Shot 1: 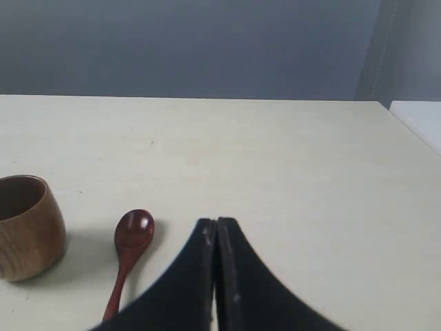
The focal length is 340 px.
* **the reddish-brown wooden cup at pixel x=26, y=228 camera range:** 0.283 meters
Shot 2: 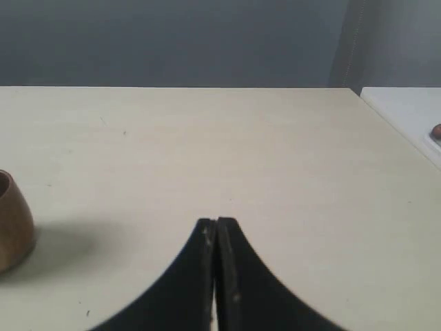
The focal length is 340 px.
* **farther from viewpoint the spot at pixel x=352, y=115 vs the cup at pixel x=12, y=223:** the spot at pixel x=352, y=115
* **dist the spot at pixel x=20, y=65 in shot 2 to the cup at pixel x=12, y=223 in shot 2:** 0.695 meters
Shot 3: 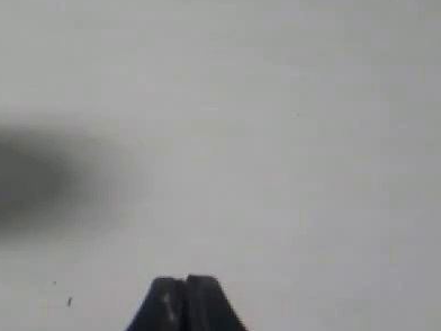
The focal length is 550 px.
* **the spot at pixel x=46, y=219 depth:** 0.304 meters
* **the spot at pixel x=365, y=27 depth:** 0.424 meters
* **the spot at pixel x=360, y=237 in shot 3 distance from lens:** 0.329 meters
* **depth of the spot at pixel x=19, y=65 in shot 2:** 0.845 meters
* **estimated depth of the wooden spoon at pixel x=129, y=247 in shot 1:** 0.341 meters
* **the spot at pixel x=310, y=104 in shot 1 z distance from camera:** 0.679 meters
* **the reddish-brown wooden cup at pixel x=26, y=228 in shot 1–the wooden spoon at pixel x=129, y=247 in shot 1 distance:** 0.096 meters
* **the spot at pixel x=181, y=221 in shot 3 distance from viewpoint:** 0.316 meters
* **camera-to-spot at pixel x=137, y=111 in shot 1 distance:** 0.630 meters
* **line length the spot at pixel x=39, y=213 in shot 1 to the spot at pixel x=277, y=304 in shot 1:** 0.277 meters
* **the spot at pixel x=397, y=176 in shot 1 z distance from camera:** 0.475 meters
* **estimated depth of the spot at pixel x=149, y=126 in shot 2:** 0.543 meters
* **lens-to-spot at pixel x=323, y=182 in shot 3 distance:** 0.345 meters
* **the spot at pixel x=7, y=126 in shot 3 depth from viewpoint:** 0.332 meters
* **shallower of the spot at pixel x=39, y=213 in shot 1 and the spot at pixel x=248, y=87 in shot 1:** the spot at pixel x=39, y=213 in shot 1
